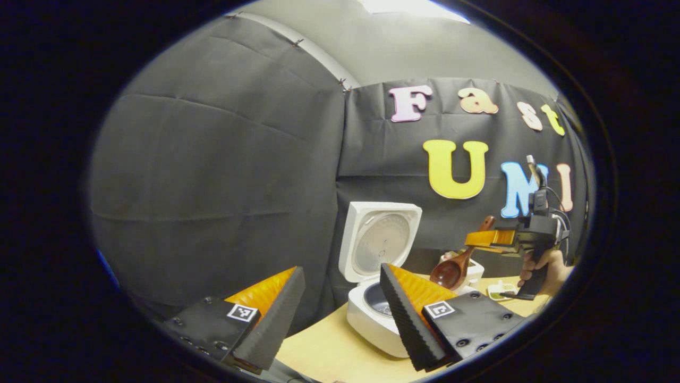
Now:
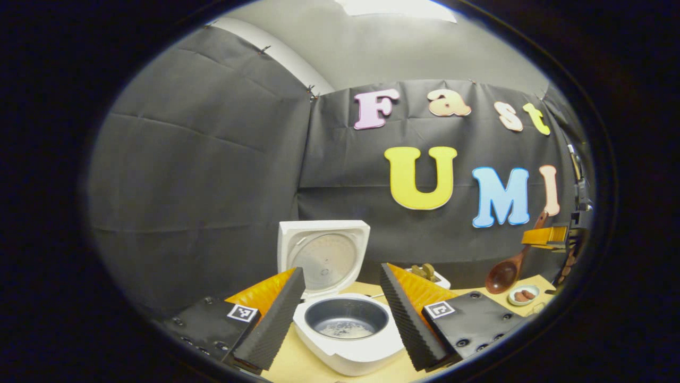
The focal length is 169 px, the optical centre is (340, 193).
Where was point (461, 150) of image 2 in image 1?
[491, 145]
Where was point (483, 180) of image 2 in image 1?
[510, 174]
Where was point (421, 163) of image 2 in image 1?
[456, 156]
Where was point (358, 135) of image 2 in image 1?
[396, 128]
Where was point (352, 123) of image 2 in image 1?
[389, 115]
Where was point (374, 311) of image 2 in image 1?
hidden
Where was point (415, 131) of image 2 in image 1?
[449, 126]
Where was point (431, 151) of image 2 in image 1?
[465, 145]
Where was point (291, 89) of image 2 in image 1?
[326, 81]
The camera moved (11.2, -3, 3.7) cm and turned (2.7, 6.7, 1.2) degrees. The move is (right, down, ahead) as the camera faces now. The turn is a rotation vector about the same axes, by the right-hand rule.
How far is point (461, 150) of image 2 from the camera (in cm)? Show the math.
Match in image 1: (491, 145)
Lens distortion: too large to triangulate
Depth ~ 65.4 cm
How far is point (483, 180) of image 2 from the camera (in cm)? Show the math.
Match in image 1: (510, 174)
Lens distortion: too large to triangulate
Depth ~ 58.9 cm
